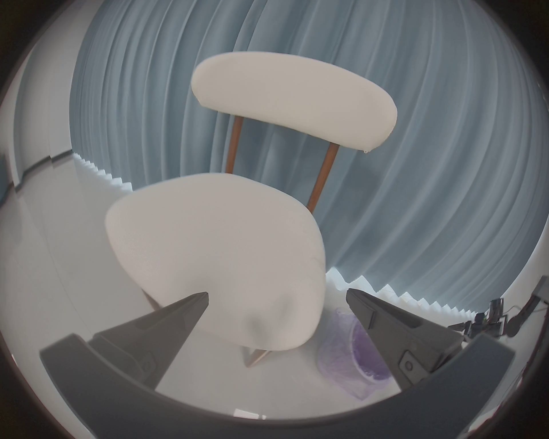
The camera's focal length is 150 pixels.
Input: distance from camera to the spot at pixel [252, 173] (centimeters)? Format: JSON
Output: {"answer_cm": 57.5}
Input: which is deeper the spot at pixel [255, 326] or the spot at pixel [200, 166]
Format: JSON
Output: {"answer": "spot at pixel [200, 166]"}
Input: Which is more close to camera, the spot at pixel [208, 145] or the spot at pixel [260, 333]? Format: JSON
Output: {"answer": "spot at pixel [260, 333]"}
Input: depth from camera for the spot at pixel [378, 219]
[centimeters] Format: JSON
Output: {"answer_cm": 55.3}
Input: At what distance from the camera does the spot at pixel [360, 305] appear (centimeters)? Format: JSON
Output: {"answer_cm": 7.5}
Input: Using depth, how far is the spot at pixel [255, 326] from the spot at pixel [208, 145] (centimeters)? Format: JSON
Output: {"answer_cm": 66.2}
